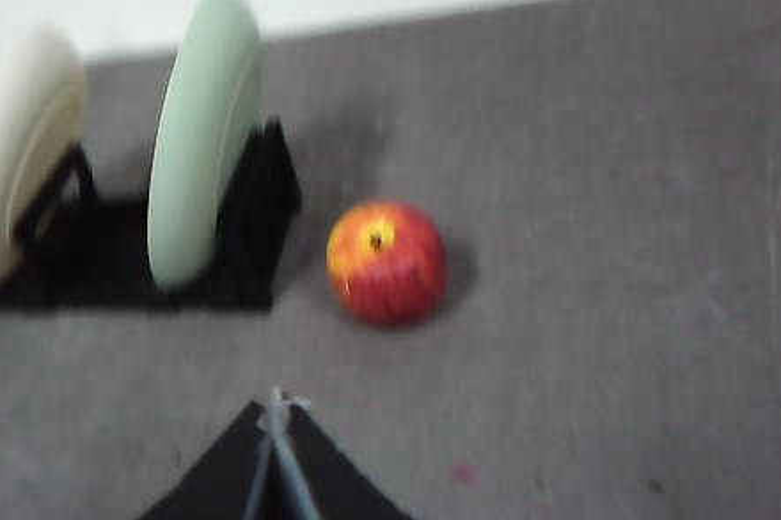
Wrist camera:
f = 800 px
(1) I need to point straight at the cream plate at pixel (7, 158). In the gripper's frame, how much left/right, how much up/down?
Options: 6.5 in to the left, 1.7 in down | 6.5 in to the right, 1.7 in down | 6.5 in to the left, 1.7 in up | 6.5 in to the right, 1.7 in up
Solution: 6.5 in to the left, 1.7 in down
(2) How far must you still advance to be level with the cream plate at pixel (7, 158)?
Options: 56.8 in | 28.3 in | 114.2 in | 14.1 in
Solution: 14.1 in
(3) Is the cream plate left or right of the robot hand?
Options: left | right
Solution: left
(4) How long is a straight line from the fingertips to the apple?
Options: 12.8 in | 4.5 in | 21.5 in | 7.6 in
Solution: 12.8 in
